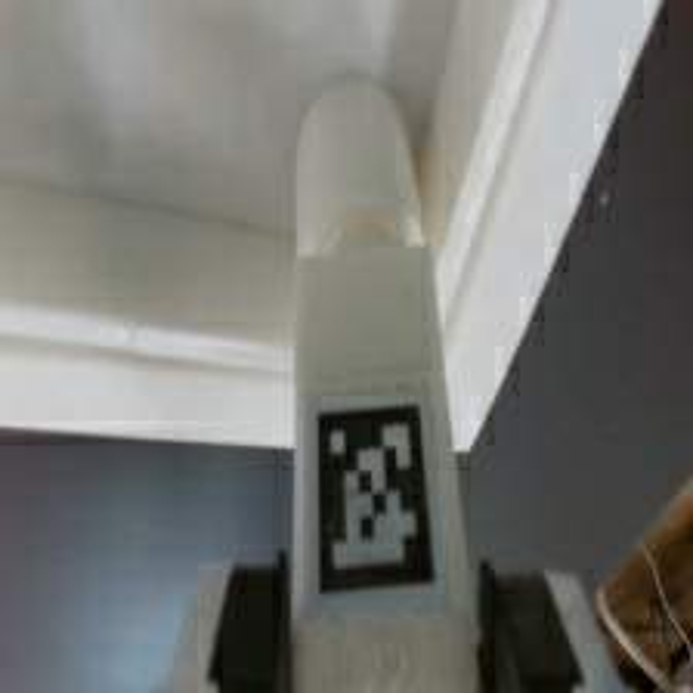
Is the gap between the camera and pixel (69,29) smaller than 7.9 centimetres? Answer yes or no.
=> No.
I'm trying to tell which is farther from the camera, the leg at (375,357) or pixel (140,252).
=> pixel (140,252)
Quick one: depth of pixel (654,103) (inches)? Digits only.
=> 5.6
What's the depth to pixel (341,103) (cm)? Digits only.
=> 12.6
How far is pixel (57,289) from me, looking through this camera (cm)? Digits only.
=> 12.7
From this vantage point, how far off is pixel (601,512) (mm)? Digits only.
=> 257
